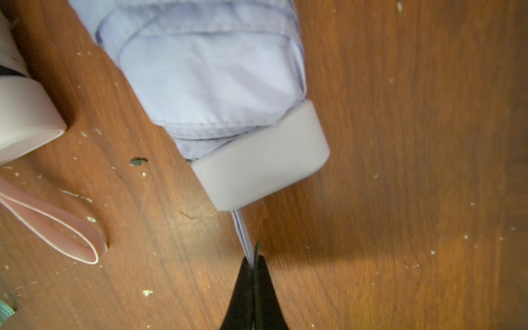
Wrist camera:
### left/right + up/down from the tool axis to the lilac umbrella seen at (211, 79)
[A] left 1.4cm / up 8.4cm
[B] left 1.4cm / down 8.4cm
A

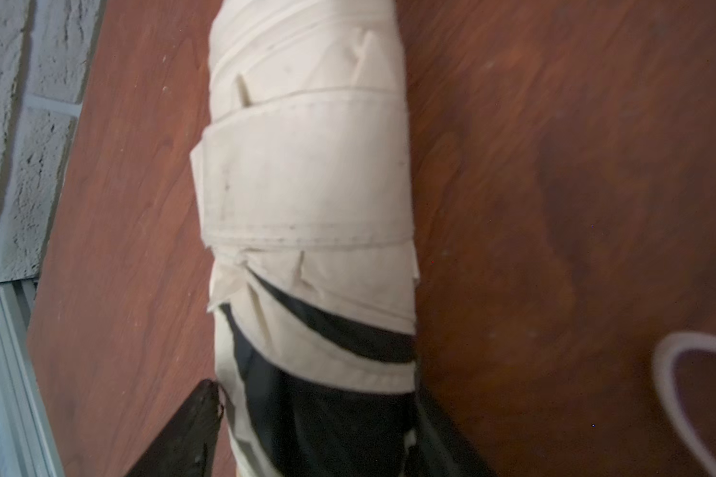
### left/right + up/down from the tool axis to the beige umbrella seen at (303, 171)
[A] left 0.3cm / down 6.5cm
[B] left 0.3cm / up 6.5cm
B

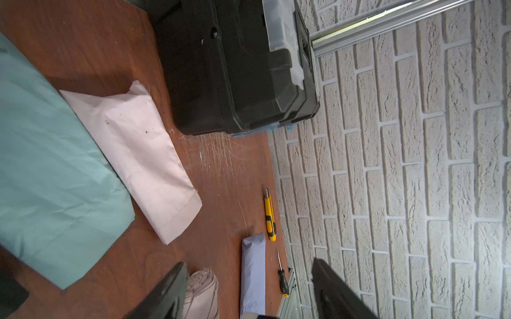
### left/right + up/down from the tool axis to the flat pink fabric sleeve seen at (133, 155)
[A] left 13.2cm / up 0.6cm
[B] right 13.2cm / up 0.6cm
A

